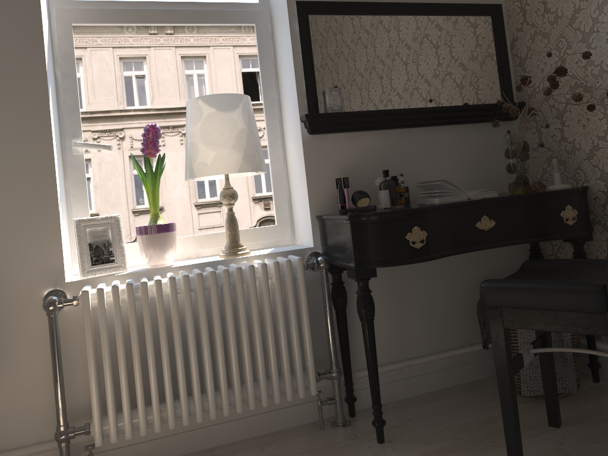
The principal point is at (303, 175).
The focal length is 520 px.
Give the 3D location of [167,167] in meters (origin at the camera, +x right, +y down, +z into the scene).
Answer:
(-0.59, -0.04, 2.27)

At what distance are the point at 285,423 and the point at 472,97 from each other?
1652 millimetres

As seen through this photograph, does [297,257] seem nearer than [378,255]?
No

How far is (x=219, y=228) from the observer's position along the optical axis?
2.32m

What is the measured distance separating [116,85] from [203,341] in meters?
1.13

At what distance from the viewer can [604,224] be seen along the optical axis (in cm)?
215

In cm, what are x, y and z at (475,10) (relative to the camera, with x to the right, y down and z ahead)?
(82, -79, 251)

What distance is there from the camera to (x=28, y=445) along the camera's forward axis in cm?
181

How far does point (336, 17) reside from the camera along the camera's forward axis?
7.50 ft

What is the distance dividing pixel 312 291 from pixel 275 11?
1.26 metres

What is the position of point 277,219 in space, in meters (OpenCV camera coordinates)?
(-0.12, 0.20, 2.39)

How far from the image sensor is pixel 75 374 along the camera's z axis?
1868 millimetres

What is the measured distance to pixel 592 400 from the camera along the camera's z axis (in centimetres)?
203

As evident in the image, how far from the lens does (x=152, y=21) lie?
2.28 m

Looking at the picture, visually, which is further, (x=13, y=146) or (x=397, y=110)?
(x=397, y=110)

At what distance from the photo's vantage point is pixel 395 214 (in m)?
1.84

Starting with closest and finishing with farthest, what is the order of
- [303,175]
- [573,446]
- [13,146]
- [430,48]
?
[573,446], [13,146], [303,175], [430,48]

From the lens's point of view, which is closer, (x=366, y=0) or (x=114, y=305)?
(x=114, y=305)

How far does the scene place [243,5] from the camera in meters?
2.44

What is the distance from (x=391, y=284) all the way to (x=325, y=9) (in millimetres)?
1229

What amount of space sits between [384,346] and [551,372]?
662 millimetres

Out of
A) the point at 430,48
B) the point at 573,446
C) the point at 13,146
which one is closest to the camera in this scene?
the point at 573,446

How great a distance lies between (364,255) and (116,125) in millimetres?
1178
